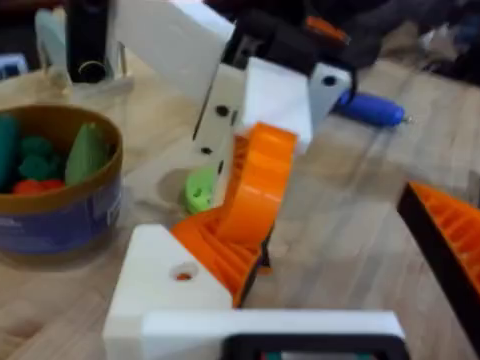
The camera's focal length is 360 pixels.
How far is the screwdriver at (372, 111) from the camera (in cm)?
59.1
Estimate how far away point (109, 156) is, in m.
0.331
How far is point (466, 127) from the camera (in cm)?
69.9
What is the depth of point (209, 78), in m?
0.232
